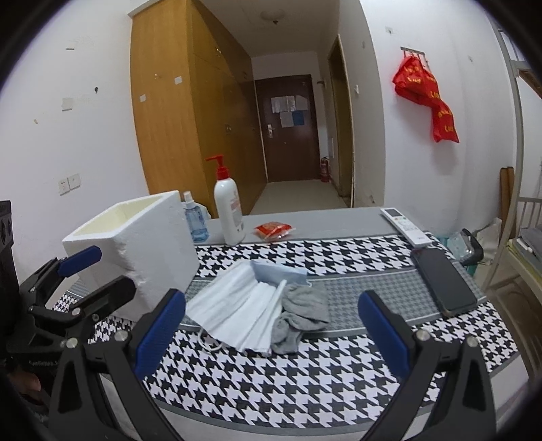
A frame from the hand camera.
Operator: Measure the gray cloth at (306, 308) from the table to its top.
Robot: I'd say 36mm.
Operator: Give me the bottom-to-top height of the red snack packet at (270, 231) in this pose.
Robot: Its top is 29mm up.
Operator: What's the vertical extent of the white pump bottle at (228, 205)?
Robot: Its top is 150mm up.
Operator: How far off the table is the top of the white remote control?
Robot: It reaches 20mm.
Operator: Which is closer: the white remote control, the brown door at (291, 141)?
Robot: It's the white remote control.
